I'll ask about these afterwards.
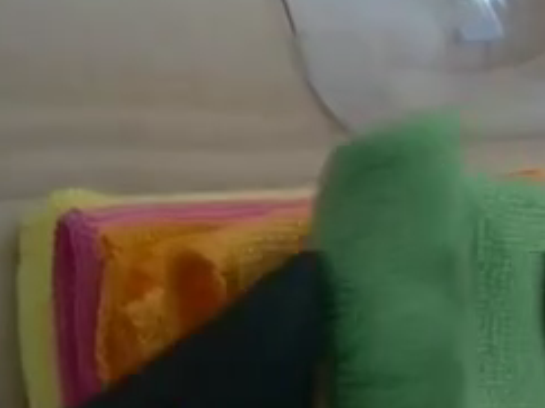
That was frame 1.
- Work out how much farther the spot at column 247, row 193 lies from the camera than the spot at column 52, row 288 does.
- 0.037 metres
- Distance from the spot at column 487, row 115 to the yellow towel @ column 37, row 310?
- 0.193 metres
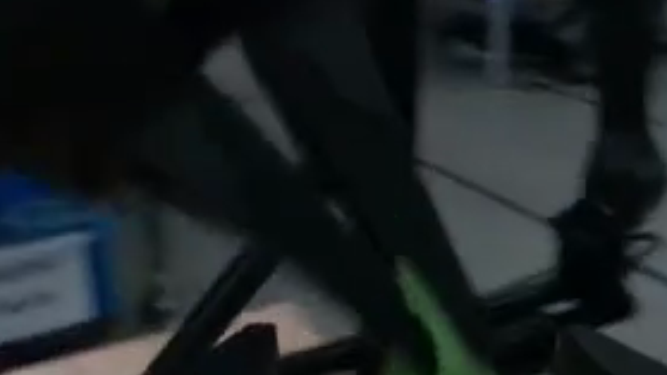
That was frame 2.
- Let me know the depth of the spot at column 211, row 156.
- 0.119 metres
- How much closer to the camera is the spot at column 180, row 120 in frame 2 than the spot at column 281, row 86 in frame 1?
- 0.111 metres
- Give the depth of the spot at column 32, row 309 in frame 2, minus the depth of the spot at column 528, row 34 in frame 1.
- 1.356 metres
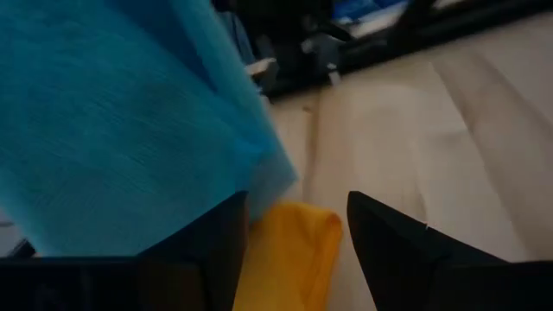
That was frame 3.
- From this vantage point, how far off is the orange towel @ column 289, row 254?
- 0.187 metres
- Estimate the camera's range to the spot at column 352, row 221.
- 0.102 metres
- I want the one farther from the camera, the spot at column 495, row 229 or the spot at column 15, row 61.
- the spot at column 495, row 229
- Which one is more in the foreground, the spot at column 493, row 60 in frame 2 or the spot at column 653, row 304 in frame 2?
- the spot at column 653, row 304 in frame 2
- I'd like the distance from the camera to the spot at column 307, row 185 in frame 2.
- 0.118 metres
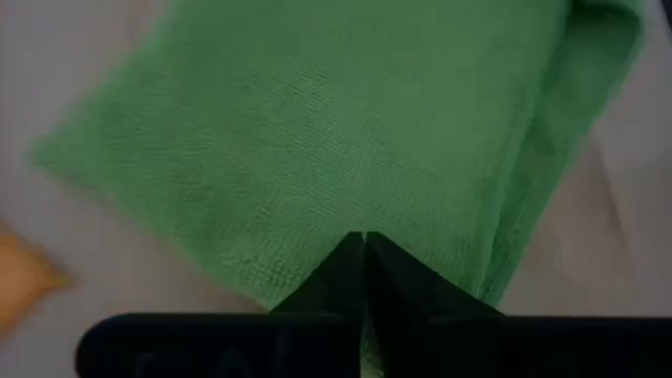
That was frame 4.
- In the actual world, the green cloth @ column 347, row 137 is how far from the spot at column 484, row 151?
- 0.054 metres
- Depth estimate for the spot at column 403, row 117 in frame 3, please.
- 0.264 metres
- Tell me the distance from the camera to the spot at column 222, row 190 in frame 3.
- 0.141 metres
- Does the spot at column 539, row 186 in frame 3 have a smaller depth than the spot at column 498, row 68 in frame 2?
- yep
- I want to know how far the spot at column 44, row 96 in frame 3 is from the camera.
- 0.106 metres
